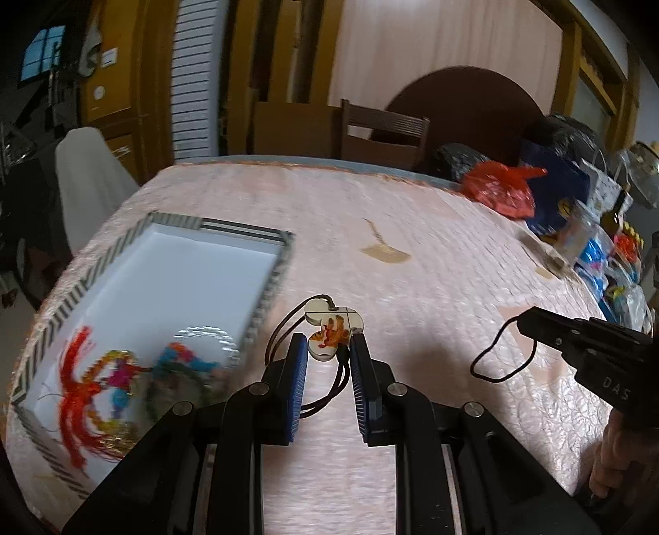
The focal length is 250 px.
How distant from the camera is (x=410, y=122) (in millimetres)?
879

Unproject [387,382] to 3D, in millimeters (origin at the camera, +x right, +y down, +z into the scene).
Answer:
(21, 38, 84)

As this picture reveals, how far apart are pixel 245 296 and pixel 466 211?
21.03 inches

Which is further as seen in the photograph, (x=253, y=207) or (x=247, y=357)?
(x=253, y=207)

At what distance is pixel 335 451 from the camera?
0.518 feet

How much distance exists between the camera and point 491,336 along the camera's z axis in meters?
0.260

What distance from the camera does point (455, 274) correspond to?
1.123 ft

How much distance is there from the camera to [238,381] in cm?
18.6

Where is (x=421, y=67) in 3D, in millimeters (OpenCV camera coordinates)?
(437, -1003, 845)

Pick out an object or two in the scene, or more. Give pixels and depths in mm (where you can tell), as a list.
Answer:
- striped tray (270, 284)
- red plastic bag (501, 191): 548 mm
- blue bag (554, 194)
- cream pendant (332, 329): 132 mm
- wooden chair (383, 132)
- cord (501, 354)

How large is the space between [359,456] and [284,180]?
0.491 metres

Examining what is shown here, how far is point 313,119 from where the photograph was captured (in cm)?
89.1

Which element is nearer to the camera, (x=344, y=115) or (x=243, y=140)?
(x=344, y=115)

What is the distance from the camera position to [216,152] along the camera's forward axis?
103.5 cm

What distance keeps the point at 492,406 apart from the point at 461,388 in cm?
4.3

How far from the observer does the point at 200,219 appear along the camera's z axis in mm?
292

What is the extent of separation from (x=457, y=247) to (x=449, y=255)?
0.134 ft

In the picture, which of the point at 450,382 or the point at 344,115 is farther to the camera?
the point at 344,115
